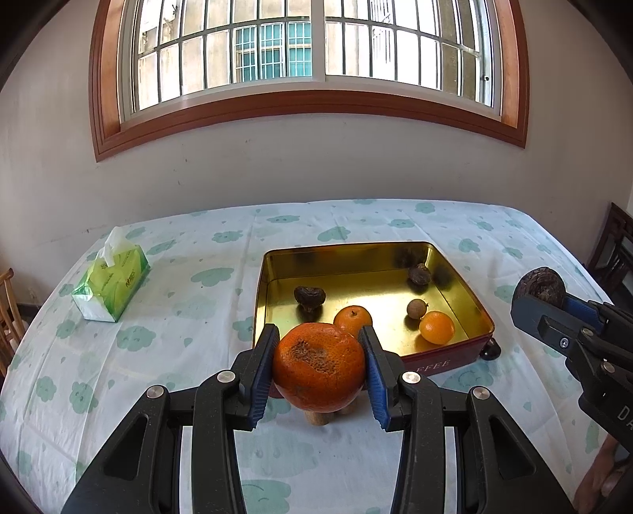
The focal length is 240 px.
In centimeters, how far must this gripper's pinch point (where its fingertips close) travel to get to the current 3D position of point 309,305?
15.2

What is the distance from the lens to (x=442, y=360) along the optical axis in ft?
0.643

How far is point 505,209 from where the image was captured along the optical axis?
1.961 feet

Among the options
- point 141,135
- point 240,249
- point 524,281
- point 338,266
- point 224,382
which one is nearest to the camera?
point 224,382

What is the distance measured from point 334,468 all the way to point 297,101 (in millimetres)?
714

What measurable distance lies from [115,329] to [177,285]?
4.96 inches

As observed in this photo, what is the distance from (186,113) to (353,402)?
0.745 meters

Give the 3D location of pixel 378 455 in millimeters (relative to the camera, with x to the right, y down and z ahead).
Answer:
(50, 155, 153)

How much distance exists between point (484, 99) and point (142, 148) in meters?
1.306

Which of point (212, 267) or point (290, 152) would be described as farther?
point (290, 152)

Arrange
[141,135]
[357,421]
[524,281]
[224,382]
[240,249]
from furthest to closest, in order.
[141,135]
[240,249]
[357,421]
[524,281]
[224,382]

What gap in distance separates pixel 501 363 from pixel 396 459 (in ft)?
0.552

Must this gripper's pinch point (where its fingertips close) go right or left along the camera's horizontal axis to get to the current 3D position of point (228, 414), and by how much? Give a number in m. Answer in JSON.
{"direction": "left", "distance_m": 0.029}

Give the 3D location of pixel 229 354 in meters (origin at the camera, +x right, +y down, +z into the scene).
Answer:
(-0.096, 0.094, 0.241)

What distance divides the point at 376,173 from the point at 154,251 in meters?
0.618

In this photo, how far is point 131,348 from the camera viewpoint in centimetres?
23.0

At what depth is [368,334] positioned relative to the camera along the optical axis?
108 millimetres

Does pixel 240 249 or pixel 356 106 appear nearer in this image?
pixel 240 249

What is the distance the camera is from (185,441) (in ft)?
0.504

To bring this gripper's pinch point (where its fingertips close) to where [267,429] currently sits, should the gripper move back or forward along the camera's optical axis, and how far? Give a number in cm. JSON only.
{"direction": "forward", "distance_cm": 4.5}

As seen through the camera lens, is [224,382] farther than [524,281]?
No

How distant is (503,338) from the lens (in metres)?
0.236

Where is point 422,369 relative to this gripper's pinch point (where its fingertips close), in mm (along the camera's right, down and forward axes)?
(98, 60, 68)

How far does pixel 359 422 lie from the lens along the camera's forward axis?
0.590ft

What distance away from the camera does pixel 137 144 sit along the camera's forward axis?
0.519m

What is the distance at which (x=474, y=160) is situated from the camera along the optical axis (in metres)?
0.645

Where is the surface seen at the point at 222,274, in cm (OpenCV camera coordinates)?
(-14.7, 1.1, 35.5)
